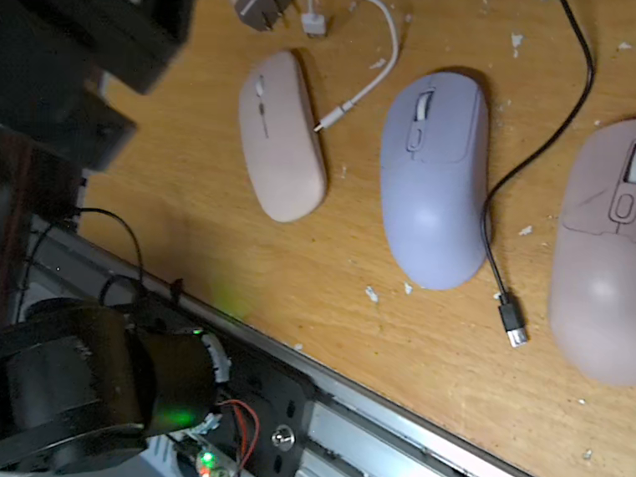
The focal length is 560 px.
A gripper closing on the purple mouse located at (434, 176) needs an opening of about 5.6 cm.
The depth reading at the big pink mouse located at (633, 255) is 22.8 cm.
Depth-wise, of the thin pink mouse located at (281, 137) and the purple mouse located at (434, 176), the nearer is the purple mouse.
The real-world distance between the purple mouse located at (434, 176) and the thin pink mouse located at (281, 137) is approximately 12.1 cm.
